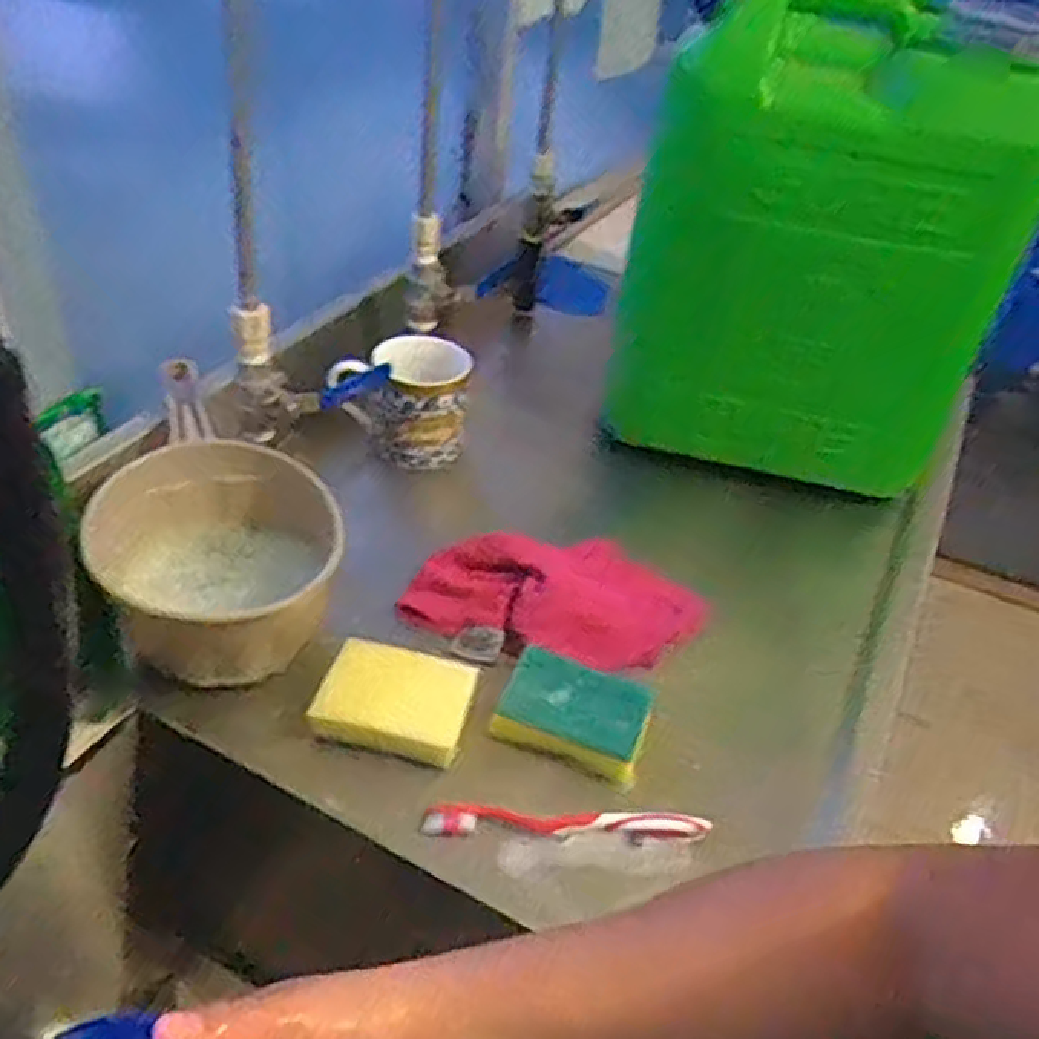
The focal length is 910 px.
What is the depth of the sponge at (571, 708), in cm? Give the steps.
Opposite edges: (503, 686), (643, 739)
True size parallel to the image plane ~ 10.8 cm
Size in the image = sqrt((643 - 503)**2 + (739 - 686)**2) = 150 px
Distance from the camera = focal length * true size / size in the image = 910 * 10.8 / 150 = 65.5 cm
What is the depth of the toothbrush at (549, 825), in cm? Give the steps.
Opposite edges: (422, 820), (712, 825)
True size parallel to the image plane ~ 19.1 cm
Size in the image = sqrt((712 - 422)**2 + (825 - 820)**2) = 290 px
Distance from the camera = focal length * true size / size in the image = 910 * 19.1 / 290 = 59.9 cm
